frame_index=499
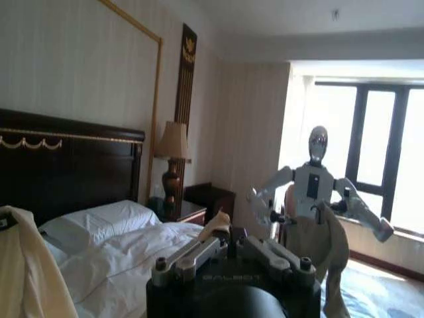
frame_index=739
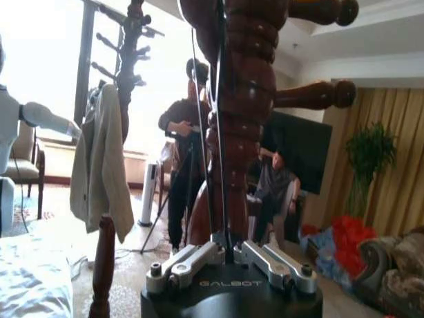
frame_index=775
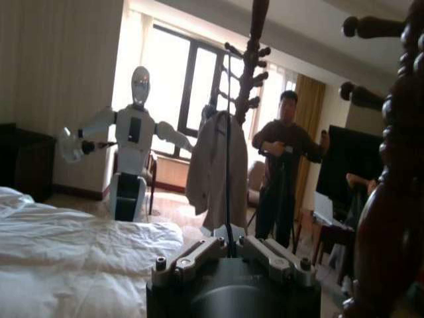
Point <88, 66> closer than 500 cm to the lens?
yes
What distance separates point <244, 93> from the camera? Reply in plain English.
From the viewpoint of this photo, point <244, 93> is 117 cm away.
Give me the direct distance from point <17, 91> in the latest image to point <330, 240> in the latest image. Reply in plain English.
The distance separating point <17, 91> in the latest image and point <330, 240> in the latest image is roughly 433 cm.
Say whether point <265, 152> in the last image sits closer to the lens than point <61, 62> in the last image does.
yes
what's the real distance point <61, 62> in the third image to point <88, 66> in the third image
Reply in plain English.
The distance from point <61, 62> in the third image to point <88, 66> in the third image is 34 cm.
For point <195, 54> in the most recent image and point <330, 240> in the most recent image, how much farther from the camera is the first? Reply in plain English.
Measured from the camera, point <195, 54> in the most recent image sits behind point <330, 240> in the most recent image by 161 cm.
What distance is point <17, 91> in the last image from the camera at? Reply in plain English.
The estimated depth of point <17, 91> in the last image from the camera is 278 cm.
